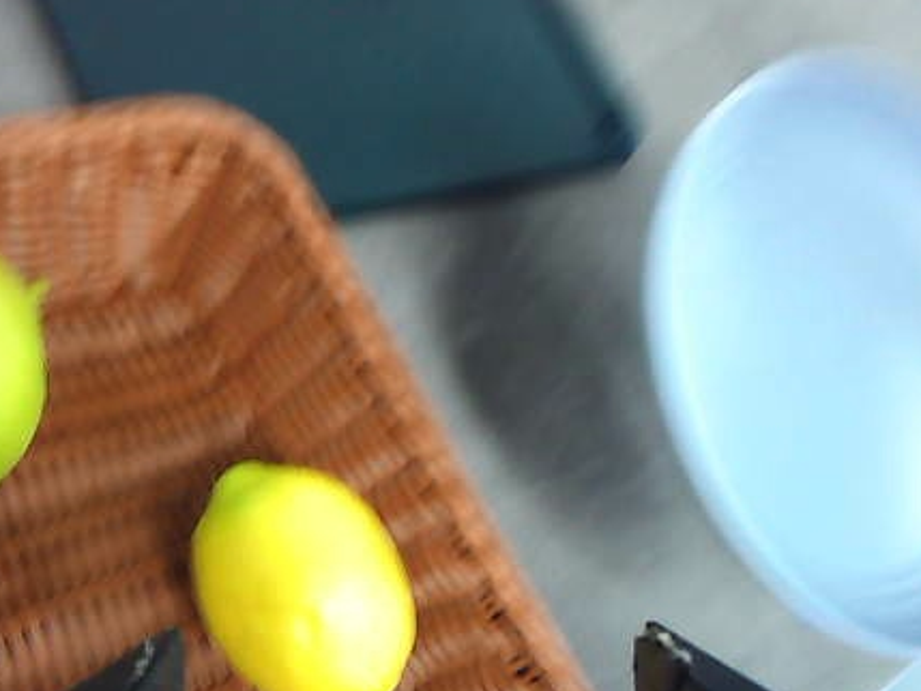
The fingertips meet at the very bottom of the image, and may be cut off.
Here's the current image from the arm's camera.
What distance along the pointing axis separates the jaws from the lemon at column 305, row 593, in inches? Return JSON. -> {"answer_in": 4.7}
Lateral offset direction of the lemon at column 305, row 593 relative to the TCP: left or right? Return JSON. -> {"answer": "left"}
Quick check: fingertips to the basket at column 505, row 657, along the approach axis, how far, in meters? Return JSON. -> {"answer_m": 0.143}
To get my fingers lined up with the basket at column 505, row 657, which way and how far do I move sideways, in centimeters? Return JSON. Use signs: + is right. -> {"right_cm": 2.8}
